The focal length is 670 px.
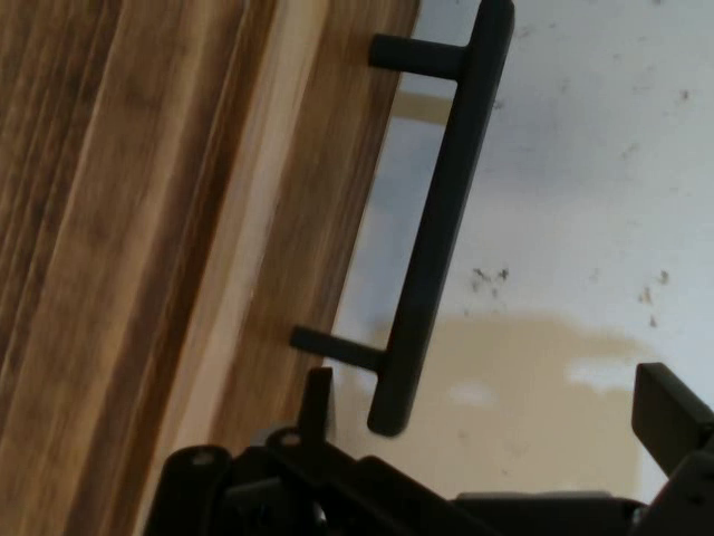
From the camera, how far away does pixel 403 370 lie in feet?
0.879

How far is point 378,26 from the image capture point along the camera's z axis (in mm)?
295

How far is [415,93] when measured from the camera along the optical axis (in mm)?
357

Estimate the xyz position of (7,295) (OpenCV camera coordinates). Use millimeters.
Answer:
(-125, 10, 244)

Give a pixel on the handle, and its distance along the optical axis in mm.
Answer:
[430,235], 269 mm

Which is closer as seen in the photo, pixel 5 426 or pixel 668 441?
pixel 668 441

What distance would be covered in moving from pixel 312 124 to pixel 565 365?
6.48 inches

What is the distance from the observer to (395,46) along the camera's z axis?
11.36 inches

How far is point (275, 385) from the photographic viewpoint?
28.3 centimetres

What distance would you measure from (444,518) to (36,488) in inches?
7.32

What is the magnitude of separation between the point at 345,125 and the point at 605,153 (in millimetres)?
130

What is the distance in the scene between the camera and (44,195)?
24.4cm

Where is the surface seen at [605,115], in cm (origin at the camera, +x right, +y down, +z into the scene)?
(11.9, -7.3, 32.8)

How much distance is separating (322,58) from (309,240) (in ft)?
0.238

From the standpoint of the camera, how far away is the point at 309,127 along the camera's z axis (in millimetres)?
252

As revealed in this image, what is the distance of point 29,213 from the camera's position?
245mm

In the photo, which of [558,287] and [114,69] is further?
[558,287]
